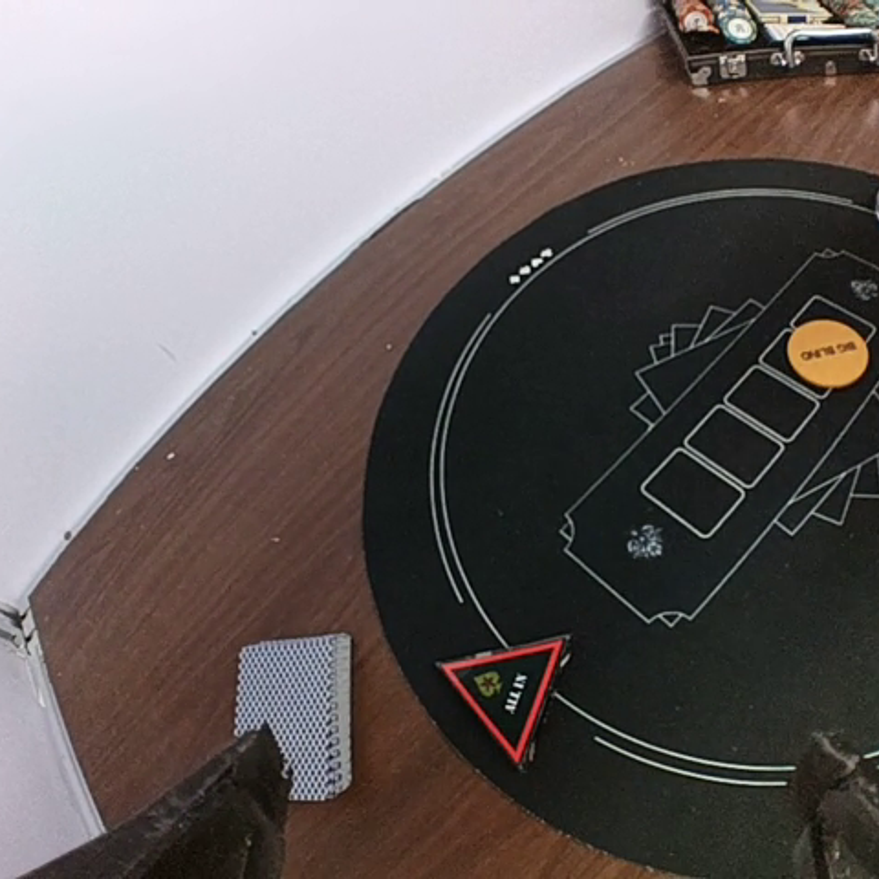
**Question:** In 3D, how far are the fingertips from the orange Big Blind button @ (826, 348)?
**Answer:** approximately 31.4cm

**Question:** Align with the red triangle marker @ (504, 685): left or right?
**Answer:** left

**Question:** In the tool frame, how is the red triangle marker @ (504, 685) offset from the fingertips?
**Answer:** left: 1.6cm, down: 12.3cm, forward: 14.4cm

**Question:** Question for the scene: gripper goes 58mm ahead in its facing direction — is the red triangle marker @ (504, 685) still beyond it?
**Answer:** yes

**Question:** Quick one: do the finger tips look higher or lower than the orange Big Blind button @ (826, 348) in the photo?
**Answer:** lower

